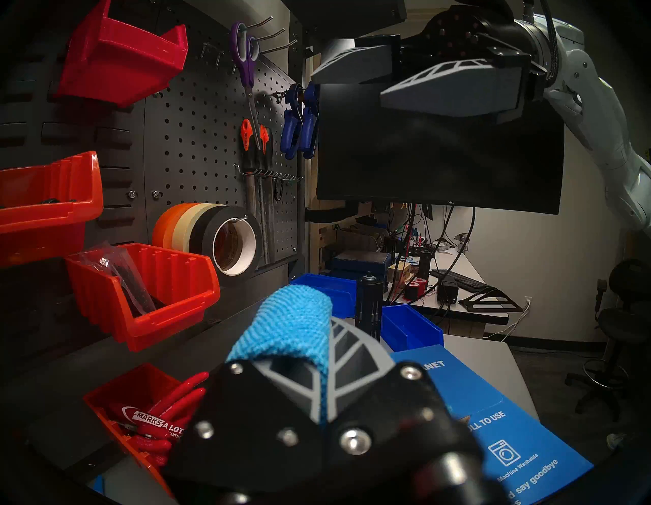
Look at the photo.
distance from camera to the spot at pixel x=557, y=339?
201.1 cm
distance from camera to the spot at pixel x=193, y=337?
40.5 cm
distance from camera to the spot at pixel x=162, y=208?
35.3 cm
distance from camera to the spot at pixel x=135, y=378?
28.9 cm
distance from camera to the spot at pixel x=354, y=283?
71.2 cm
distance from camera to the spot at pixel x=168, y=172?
35.5 cm
